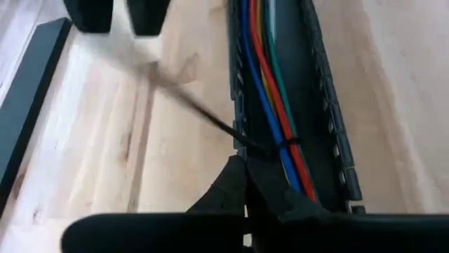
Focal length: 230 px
**After a vertical cut through the gripper's center, which piece, right or left, should I keep to get rid of the black slotted channel at pixel column 326, row 105?**
Left

**Drag the black slotted channel at pixel column 326, row 105 horizontally toward the nearest side edge of the frame. Which of its sides is at the front, left or right?**
Right

**Printing this photo line by line beginning at the top, would the black slotted channel at pixel column 326, row 105 start printing later than the thin dark ziptie at pixel column 281, row 143?**
No

**If the photo is revealed on screen with an upward wipe, which of the thin dark ziptie at pixel column 281, row 143 or the black slotted channel at pixel column 326, row 105 shows up first?**
The thin dark ziptie

